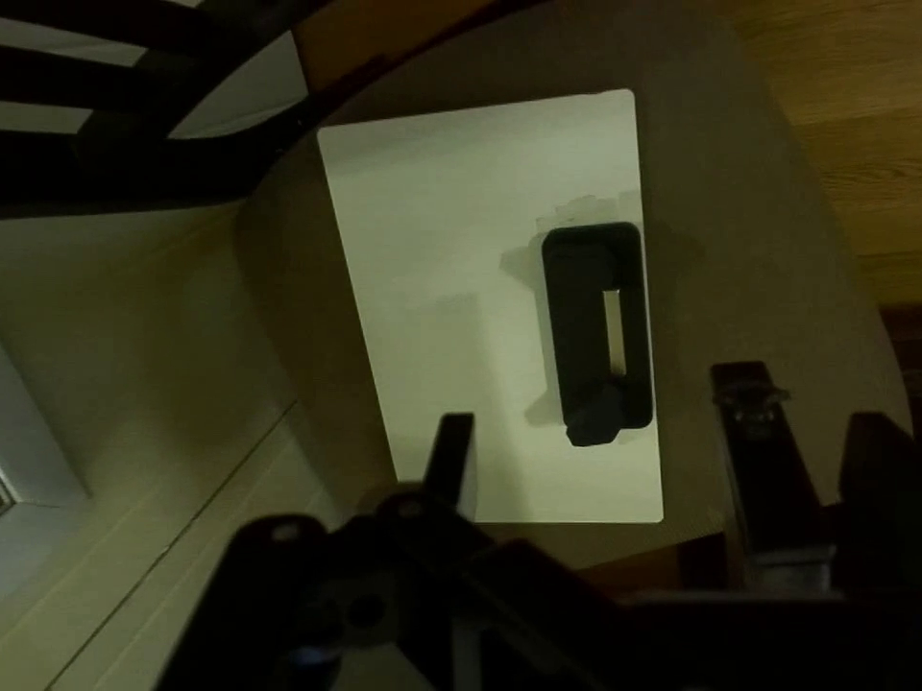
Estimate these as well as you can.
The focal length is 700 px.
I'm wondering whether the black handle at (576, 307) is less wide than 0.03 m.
no
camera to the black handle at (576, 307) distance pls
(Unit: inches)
17.1 in
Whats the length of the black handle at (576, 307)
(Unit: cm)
13.4 cm
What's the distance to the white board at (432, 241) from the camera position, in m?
0.450 m
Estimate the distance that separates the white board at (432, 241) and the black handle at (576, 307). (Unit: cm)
10.2 cm
